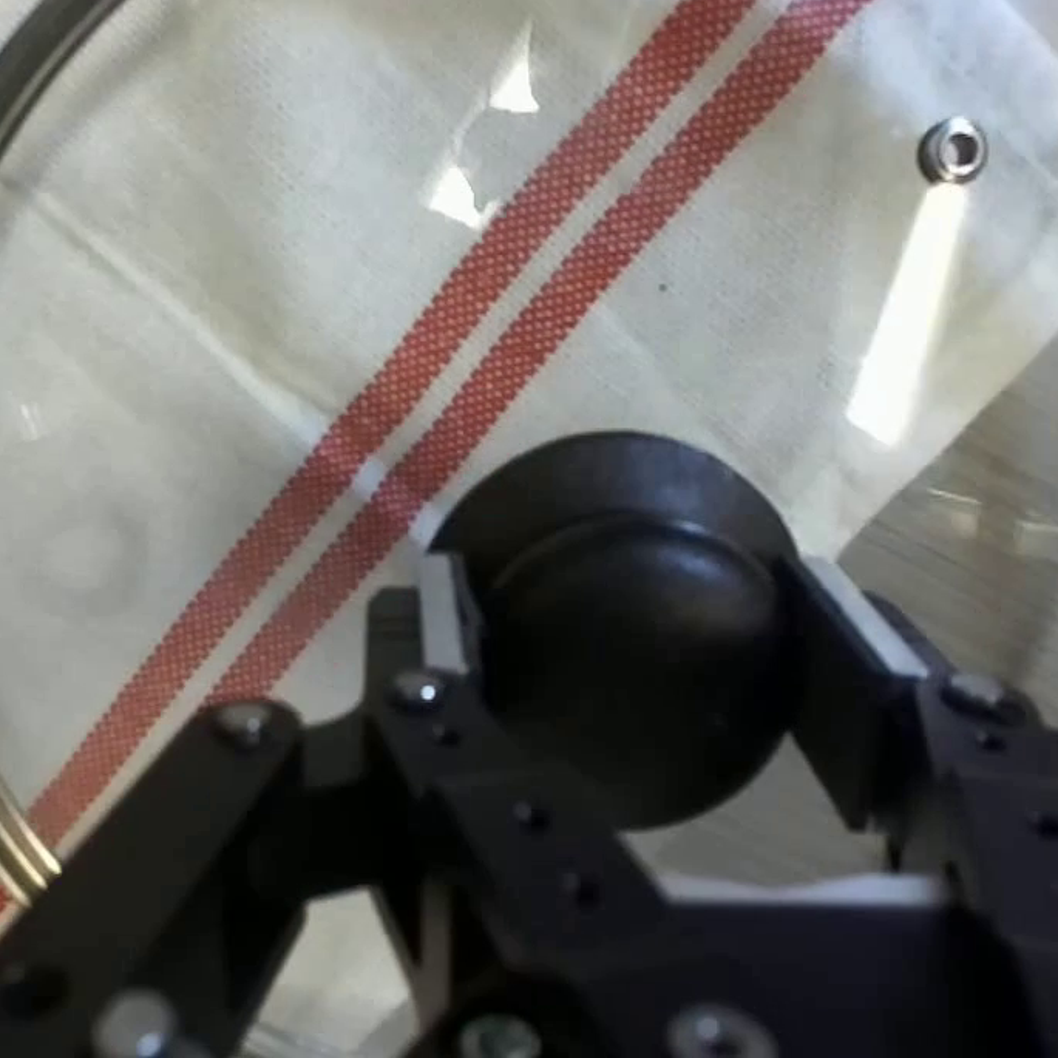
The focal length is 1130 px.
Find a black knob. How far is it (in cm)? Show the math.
Position in the image: (624, 672)
Edge pixels: (579, 434), (700, 812)
Apparent span = sqrt((700 - 579)^2 + (812 - 434)^2) = 397 px
Real span ≈ 5.6 cm
Depth = focal length * real span / apparent span = 1130 * 5.6 / 397 = 15.9 cm
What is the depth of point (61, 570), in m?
0.230
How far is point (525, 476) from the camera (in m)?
0.166
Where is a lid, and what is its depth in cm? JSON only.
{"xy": [655, 363], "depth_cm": 21.4}
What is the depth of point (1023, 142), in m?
0.201
